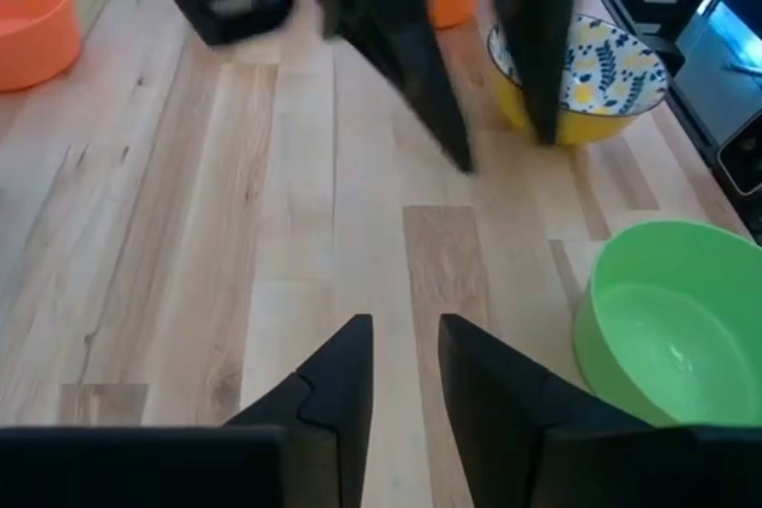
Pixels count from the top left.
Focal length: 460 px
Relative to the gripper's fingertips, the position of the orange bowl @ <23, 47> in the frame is higher.
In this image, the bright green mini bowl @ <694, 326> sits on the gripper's right.
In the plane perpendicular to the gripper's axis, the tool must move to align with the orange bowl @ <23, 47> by 0.240 m to the left and 0.085 m up.
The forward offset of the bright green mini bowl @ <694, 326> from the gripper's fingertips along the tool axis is 0.127 m.
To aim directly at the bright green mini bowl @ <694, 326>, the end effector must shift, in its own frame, down.
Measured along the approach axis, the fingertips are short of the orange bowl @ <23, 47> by 0.233 m.
